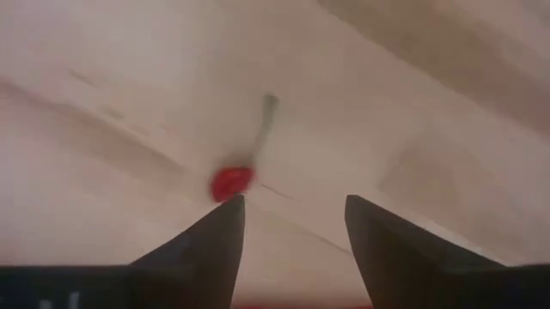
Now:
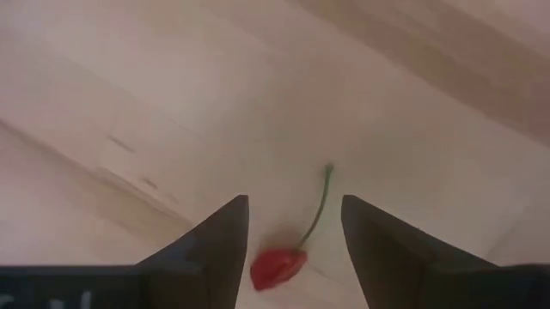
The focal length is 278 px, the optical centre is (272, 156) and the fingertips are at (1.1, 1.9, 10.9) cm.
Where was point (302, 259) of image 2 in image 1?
[249, 173]
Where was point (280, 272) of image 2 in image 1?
[232, 184]
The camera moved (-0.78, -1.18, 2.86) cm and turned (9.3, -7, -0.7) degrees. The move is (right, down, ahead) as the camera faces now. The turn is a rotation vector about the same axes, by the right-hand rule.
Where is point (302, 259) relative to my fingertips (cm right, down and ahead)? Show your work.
Same point in image 1: (249, 173)
Lens distortion: small
Without the rotation = (249, 173) rotated by (-9.3, 7, 0.7) degrees = (282, 219)
Shift in y = 219 - 259 = -40 px
Pixels from centre = 219 - 156 = 63 px
Depth = (focal length * move down - pixels from centre * move ahead) / shift = (278 * (-1.18) - 63 * 2.86) / (-40) = (-328.04 - 180.18) / (-40) = -508.22 / (-40) = 12.7 cm
Right of the camera = (x - centre x) * depth / focal length = (302 - 272) * 12.7 / 278 = 1.4 cm
Down from the camera = (y - centre y) * depth / focal length = (259 - 156) * 12.7 / 278 = 4.7 cm
From the fingertips = (right, down, depth) - fingertips = (1.4, 4.7, 12.7) - (1.1, 1.9, 10.9) = (0.3, 2.8, 1.8) cm
Between the fingers? no
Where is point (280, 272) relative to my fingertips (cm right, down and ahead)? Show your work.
Same point in image 1: (232, 184)
Lens distortion: small
Without the rotation = (232, 184) rotated by (-9.3, 7, 0.7) degrees = (265, 230)
Shift in y = 230 - 272 = -42 px
Pixels from centre = 230 - 156 = 74 px
Depth = (focal length * move down - pixels from centre * move ahead) / shift = (278 * (-1.18) - 74 * 2.86) / (-42) = (-328.04 - 211.64) / (-42) = -539.68 / (-42) = 12.8 cm
Right of the camera = (x - centre x) * depth / focal length = (280 - 272) * 12.8 / 278 = 0.4 cm
Down from the camera = (y - centre y) * depth / focal length = (272 - 156) * 12.8 / 278 = 5.3 cm
From the fingertips = (right, down, depth) - fingertips = (0.4, 5.3, 12.8) - (1.1, 1.9, 10.9) = (-0.7, 3.4, 1.9) cm
Between the fingers? no
